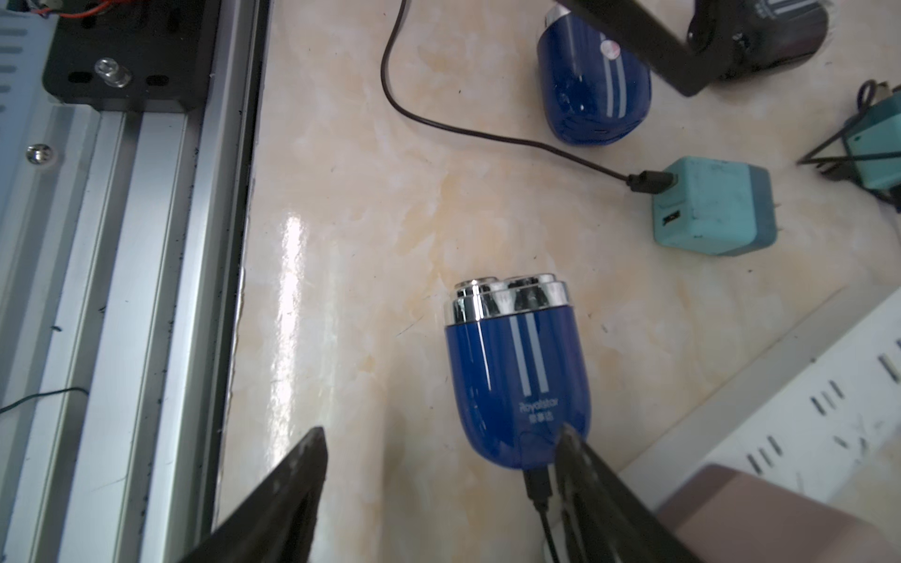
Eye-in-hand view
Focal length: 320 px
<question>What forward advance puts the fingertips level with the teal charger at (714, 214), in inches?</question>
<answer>3 inches.</answer>
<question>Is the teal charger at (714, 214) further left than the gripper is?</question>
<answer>No.</answer>
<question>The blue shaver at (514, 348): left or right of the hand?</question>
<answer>Right.</answer>
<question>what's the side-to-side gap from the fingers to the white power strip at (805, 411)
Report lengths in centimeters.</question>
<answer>Right by 16 centimeters.</answer>
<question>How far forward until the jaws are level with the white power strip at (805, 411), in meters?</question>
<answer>0.04 meters.</answer>
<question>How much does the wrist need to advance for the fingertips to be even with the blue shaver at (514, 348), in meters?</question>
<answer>0.03 meters.</answer>
